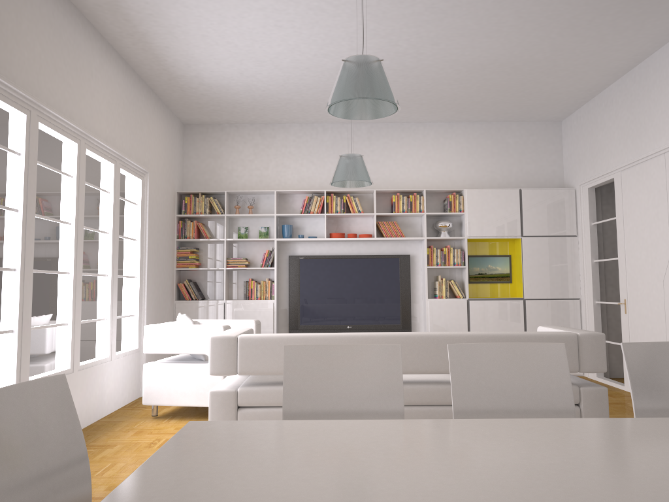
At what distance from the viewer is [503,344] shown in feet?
7.79

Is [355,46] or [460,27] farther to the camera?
[355,46]

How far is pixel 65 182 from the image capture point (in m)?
4.70

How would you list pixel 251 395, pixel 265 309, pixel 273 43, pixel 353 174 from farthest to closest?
pixel 265 309, pixel 353 174, pixel 273 43, pixel 251 395

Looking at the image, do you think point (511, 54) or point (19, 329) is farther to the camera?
point (511, 54)

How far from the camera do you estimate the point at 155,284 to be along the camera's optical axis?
685 cm

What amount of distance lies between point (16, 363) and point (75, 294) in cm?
96

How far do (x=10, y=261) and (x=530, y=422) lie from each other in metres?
3.49

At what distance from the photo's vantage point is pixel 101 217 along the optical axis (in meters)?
5.42

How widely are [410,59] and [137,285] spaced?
3.78m

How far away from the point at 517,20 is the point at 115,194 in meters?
4.07

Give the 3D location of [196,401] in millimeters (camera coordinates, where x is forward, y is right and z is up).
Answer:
(5109, -1219, -1435)

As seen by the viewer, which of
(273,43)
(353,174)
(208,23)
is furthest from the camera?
(353,174)

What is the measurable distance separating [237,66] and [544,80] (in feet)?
11.3

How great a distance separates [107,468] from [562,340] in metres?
3.09

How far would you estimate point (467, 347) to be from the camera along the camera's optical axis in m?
2.35

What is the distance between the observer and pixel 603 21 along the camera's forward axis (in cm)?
514

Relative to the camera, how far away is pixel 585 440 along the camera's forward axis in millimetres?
1628

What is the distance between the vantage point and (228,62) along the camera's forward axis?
6.00m

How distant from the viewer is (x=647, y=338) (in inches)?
236

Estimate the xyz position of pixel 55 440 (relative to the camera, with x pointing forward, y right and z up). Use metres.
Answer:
(1.46, -0.70, -0.51)

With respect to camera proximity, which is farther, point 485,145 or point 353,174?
point 485,145

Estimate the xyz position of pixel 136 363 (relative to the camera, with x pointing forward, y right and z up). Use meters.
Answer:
(6.20, -2.12, -1.34)
